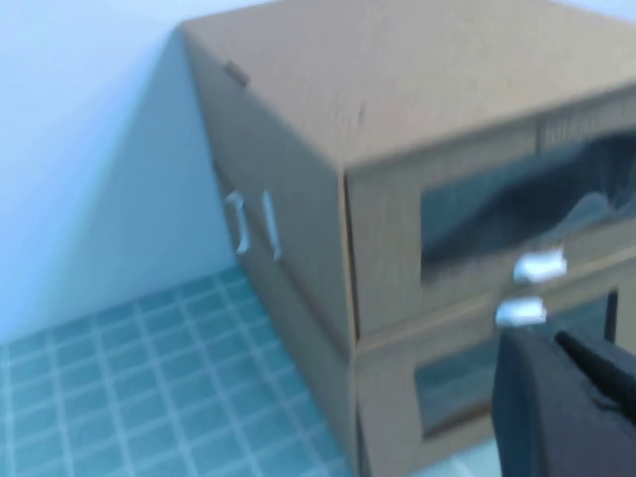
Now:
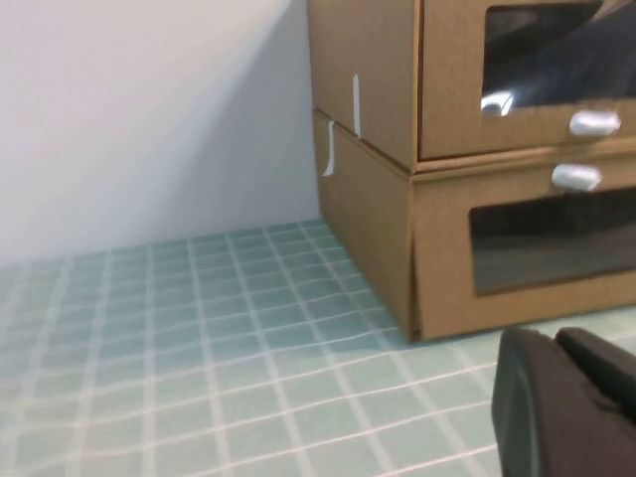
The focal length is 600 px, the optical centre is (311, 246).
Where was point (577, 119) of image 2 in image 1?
[521, 266]
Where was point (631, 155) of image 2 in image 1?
[574, 280]
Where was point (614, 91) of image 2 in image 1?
[558, 228]
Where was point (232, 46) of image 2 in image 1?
[106, 107]
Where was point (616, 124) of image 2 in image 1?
[561, 264]
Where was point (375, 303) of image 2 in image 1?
[314, 416]
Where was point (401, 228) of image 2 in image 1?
[342, 389]
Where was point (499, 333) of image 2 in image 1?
[448, 458]
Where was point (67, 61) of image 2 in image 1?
out of view
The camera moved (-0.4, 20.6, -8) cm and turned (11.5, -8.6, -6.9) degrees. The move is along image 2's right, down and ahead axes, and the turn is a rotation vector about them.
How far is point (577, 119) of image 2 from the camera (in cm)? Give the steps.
Same point in image 1: (521, 266)
Lens distortion: small
With the camera's turn undone = (521, 266) rotated by (-11.5, 8.6, 6.9) degrees = (626, 429)
Shift in y = 429 - 119 = 310 px
Pixels from centre = 429 - 246 = 183 px
Depth = (focal length × move down - pixels from centre × move ahead) / shift = (600 × 20.6 - 183 × (-8)) / 310 = (12360 - (-1464)) / 310 = 13824 / 310 = 44.6 cm
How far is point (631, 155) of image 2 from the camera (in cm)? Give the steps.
Same point in image 1: (574, 280)
Lens distortion: small
With the camera's turn undone = (574, 280) rotated by (-11.5, 8.6, 6.9) degrees = (689, 454)
Shift in y = 454 - 155 = 299 px
Pixels from centre = 454 - 246 = 208 px
Depth = (focal length × move down - pixels from centre × move ahead) / shift = (600 × 20.6 - 208 × (-8)) / 299 = (12360 - (-1664)) / 299 = 14024 / 299 = 46.9 cm
